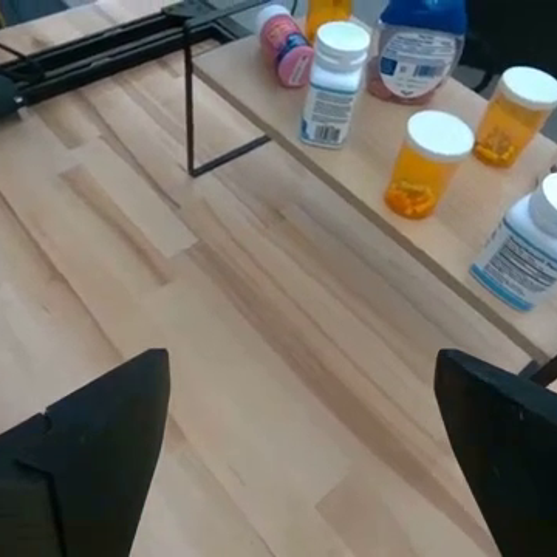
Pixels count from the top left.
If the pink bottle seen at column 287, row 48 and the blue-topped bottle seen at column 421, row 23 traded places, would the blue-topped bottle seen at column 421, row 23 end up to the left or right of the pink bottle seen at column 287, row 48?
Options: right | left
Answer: left
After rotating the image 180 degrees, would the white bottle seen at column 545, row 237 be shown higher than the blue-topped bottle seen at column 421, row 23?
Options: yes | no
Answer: yes
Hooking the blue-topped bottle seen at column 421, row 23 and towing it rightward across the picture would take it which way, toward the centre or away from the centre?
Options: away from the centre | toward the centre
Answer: away from the centre
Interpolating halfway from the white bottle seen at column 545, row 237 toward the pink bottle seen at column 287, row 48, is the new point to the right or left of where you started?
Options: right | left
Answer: left
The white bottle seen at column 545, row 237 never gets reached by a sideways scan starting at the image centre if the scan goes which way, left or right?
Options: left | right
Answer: left
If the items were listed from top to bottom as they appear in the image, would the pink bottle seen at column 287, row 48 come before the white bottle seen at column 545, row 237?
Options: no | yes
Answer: yes
